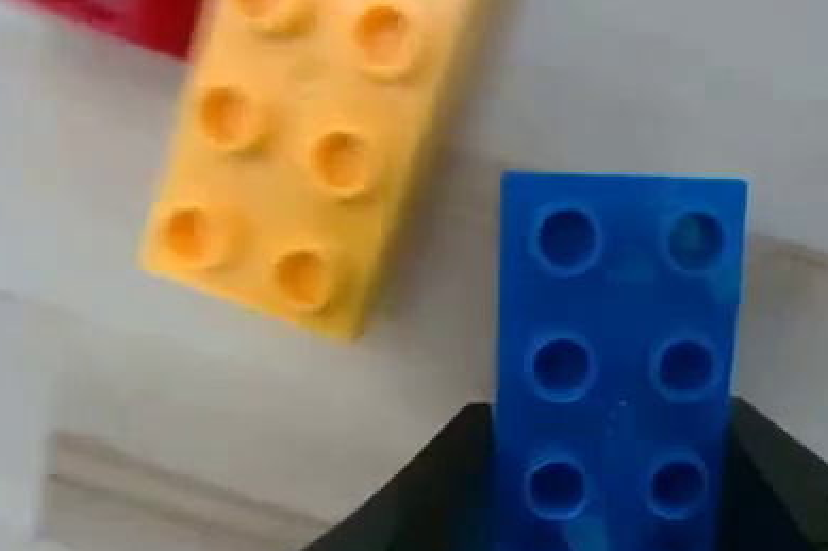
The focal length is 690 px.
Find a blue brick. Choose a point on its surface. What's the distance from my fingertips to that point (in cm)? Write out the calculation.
Where the fingertips would meet: pixel (576, 430), depth ≈ 10.9 cm
Blue brick: pixel (620, 241), depth ≈ 8.4 cm
Ahead = object depth - fingertip depth = 8.4 - 10.9 = -2.5 cm
Right of the fingertips ≈ 0.3 cm
Down from the fingertips ≈ -2.7 cm
Total distance = sqrt(ahead^2 + right^2 + down^2) = sqrt((-2.5)^2 + 0.3^2 + (-2.7)^2) = 3.7 cm
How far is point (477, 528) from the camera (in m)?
0.086
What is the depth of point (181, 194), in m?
0.097
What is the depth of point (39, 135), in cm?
11.9
